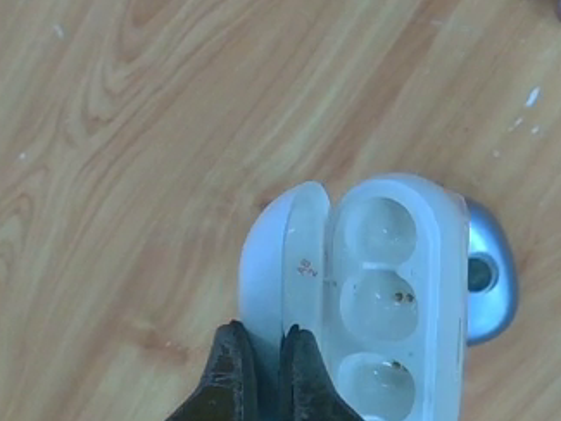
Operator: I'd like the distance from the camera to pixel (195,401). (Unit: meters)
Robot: About 0.101 metres from the camera.
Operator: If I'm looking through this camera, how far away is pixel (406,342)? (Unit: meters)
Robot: Looks like 0.149 metres.
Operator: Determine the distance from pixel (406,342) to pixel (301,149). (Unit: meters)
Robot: It comes to 0.200 metres.
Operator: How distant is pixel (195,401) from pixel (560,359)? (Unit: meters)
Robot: I'd say 0.264 metres.
